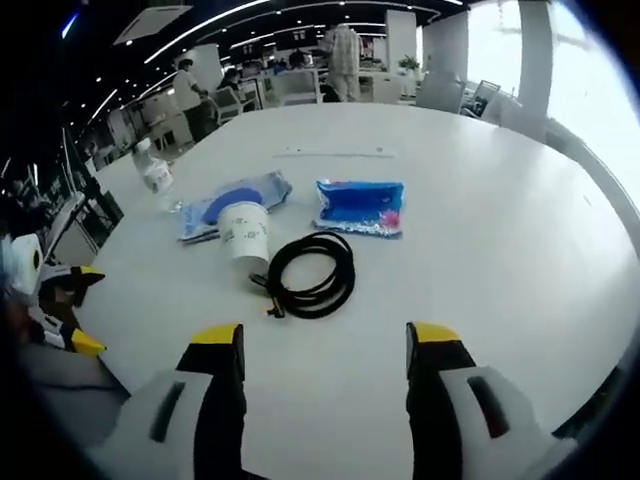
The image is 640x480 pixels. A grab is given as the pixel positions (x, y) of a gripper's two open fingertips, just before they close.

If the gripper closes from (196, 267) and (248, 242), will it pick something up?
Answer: No

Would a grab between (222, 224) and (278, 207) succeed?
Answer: No

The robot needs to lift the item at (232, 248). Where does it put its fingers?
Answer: [[224, 267], [274, 247]]

